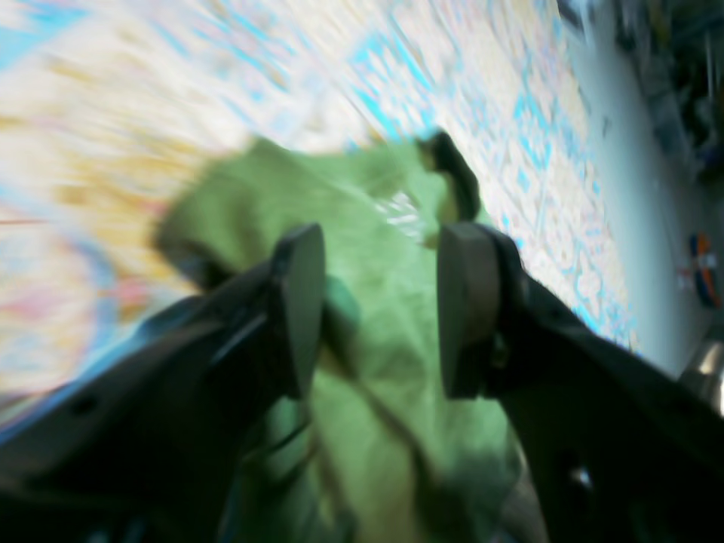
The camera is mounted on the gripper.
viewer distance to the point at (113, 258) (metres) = 0.169
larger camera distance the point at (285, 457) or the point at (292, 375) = point at (285, 457)
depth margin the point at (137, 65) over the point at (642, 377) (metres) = 0.130
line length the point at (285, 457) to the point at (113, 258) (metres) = 0.108
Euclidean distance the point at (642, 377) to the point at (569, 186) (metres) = 0.512
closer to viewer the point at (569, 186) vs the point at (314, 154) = point at (314, 154)
